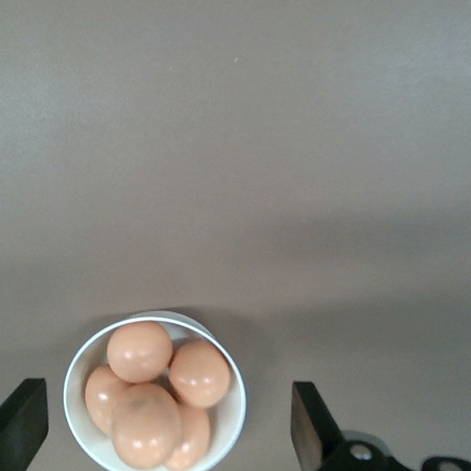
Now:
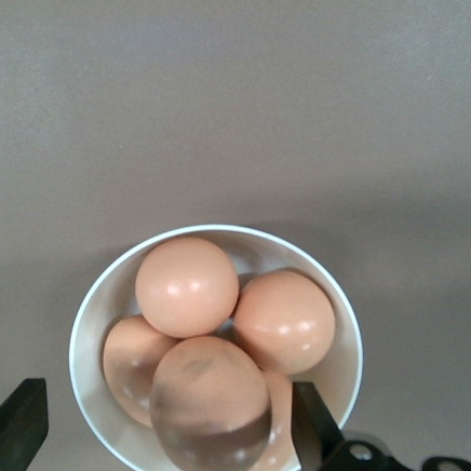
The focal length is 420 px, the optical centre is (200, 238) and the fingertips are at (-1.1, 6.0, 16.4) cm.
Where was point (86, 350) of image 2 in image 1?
[75, 386]
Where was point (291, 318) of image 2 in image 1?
[199, 375]
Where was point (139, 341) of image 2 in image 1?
[108, 383]
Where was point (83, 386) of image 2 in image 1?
[71, 409]
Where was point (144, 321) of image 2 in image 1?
[111, 370]
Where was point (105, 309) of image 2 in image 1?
[88, 360]
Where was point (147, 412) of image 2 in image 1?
[109, 428]
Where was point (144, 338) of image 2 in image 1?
[110, 381]
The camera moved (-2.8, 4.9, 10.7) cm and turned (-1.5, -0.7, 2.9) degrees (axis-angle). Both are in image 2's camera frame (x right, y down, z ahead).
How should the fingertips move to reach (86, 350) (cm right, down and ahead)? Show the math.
Match in image 1: (75, 386)
Lens distortion: small
Without the rotation = (75, 386) rotated by (1.5, 0.7, -2.9) degrees = (89, 379)
Disparity in y = 379 − 350 = 29 px
Pixels from centre = 379 − 238 = 141 px
Depth = (focal length × move down − pixels from centre × move ahead) / disparity = (420 × 4.9 − 141 × 10.7) / 29 = (2058 − 1508.7) / 29 = 549.3 / 29 = 18.9 cm
Right of the camera = (x − centre x) × depth / focal length = (86 − 200) × 18.9 / 420 = -5.1 cm
Down from the camera = (y − centre y) × depth / focal length = (350 − 238) × 18.9 / 420 = 5.0 cm
Offset = (right, down, depth) − fingertips = (-5.1, 5.0, 18.9) − (-1.1, 6.0, 16.4) = (-4.0, -1.0, 2.5) cm
Between the fingers? no
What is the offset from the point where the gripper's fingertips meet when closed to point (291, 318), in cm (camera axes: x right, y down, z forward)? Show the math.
Match in image 1: (199, 375)
Lens distortion: small
Without the rotation = (199, 375) rotated by (1.5, 0.7, -2.9) degrees = (211, 363)
Disparity in x = 211 − 291 = -80 px
Pixels from centre = 211 − 200 = 11 px
Depth = (focal length × move right − pixels from centre × move ahead) / disparity = (420 × (-2.8) − 11 × 10.7) / (-80) = (-1176 − 117.7) / (-80) = -1293.7 / (-80) = 16.2 cm
Right of the camera = (x − centre x) × depth / focal length = (291 − 200) × 16.2 / 420 = 3.5 cm
Down from the camera = (y − centre y) × depth / focal length = (318 − 238) × 16.2 / 420 = 3.1 cm
Offset = (right, down, depth) − fingertips = (3.5, 3.1, 16.2) − (-1.1, 6.0, 16.4) = (4.6, -2.9, -0.2) cm
Between the fingers? no
